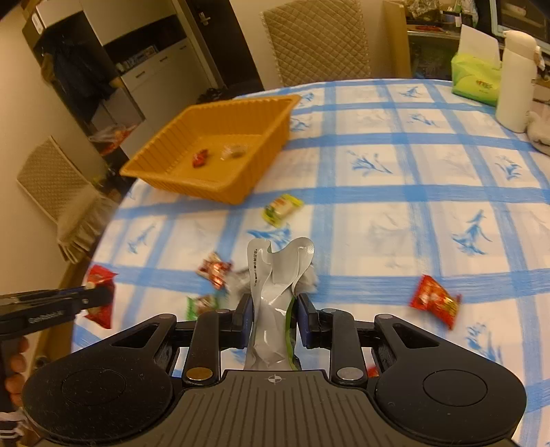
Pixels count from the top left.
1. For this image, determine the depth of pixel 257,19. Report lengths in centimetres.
95.4 centimetres
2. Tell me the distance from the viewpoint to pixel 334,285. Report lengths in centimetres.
23.4 centimetres
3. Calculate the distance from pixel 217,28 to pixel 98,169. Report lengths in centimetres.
208.7 centimetres
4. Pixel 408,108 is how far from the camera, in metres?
0.371 metres
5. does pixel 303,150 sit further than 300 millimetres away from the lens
Yes
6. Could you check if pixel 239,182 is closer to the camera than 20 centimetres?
No
